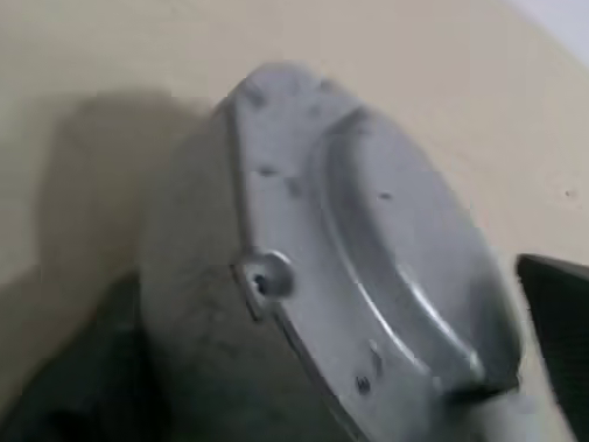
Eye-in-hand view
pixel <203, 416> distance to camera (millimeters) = 67
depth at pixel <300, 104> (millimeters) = 89
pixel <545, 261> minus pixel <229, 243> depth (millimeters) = 28
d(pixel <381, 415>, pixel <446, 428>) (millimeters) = 13
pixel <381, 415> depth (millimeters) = 59
